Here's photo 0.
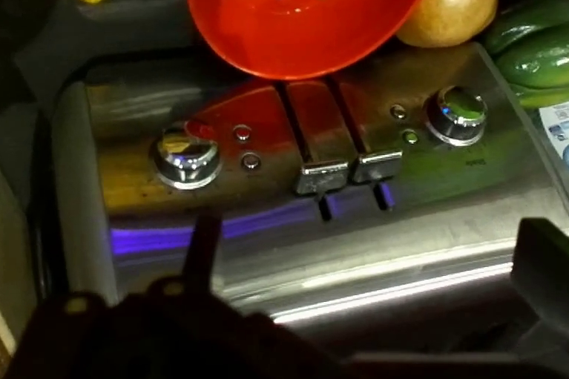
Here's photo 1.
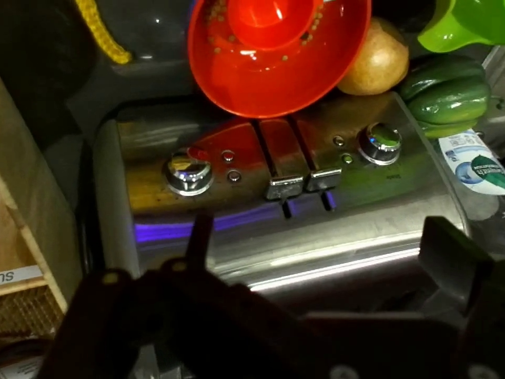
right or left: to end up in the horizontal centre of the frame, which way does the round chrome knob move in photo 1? Left
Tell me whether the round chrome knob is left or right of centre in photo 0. Right
